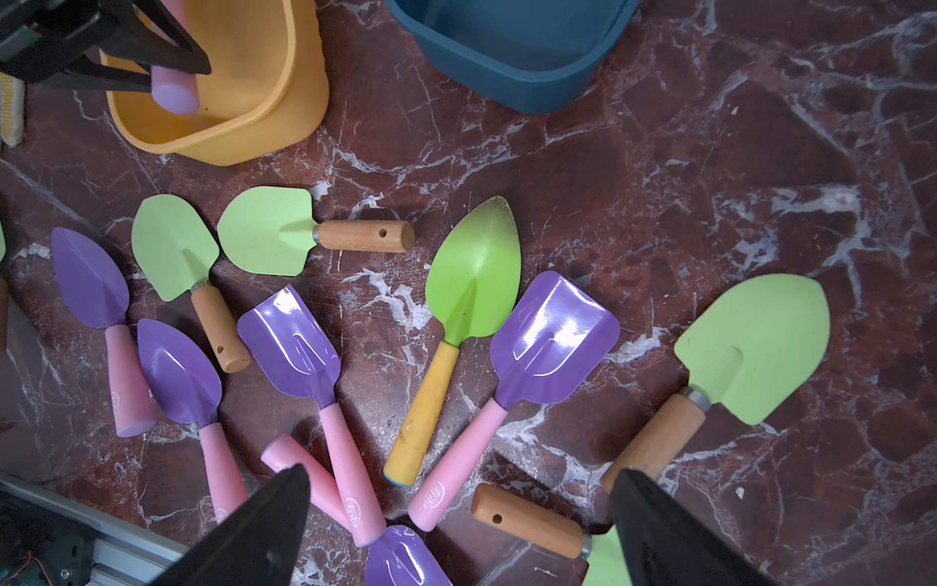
is the robot's gripper to the right of the yellow handle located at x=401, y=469?
[A] No [B] Yes
[B] Yes
Compared with the light green shovel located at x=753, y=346, is the yellow handle further right or left in the photo?
[A] left [B] right
[A] left
If someone slid the yellow handle over to the light green shovel, would it travel up or down in the frame?
[A] down [B] up
[B] up
Would the fingertips end up short of the light green shovel if the gripper moved forward exactly 26 cm?
[A] Yes [B] No
[B] No
Does 20 cm of forward motion undershoot the yellow handle, in terms of where the gripper's fingertips end up?
[A] Yes [B] No
[B] No
